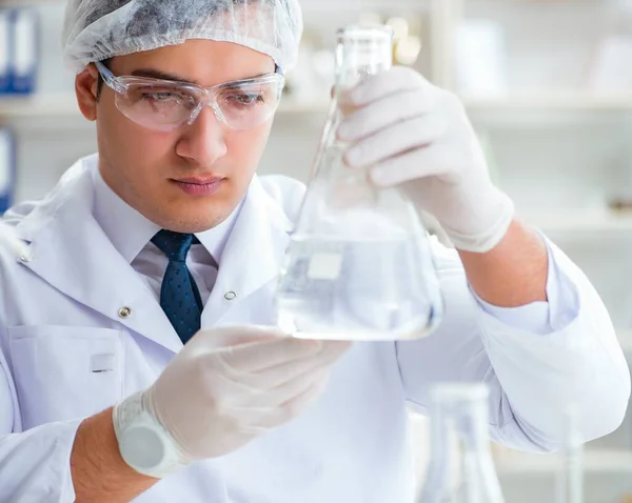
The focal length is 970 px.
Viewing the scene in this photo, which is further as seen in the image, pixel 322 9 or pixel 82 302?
pixel 322 9

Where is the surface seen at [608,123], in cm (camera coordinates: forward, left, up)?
(382, -115, 50)

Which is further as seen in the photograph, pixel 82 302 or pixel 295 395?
pixel 82 302

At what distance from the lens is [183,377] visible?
3.97 ft

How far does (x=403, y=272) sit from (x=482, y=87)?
110 inches

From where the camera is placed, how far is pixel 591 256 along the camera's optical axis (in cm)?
388

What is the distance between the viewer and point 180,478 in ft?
5.12

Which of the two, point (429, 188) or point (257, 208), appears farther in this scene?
point (257, 208)

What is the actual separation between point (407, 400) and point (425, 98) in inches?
30.6

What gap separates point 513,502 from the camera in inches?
152

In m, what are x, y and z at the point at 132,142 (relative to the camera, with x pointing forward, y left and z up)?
(1.61, 0.31, 0.18)

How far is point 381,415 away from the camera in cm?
170

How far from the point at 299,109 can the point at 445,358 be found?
6.76 ft

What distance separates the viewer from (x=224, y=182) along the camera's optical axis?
159cm

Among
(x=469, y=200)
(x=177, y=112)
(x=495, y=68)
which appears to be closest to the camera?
(x=469, y=200)

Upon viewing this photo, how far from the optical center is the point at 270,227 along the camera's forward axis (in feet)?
5.83

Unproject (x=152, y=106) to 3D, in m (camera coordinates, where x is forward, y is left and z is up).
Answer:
(1.58, 0.27, 0.24)

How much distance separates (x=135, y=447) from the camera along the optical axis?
47.6 inches

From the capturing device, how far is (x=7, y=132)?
3.70 m

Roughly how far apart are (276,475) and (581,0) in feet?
9.17

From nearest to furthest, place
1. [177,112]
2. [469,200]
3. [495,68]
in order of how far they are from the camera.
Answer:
[469,200] < [177,112] < [495,68]

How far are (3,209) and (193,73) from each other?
2.29m

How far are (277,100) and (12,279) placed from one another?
1.82ft
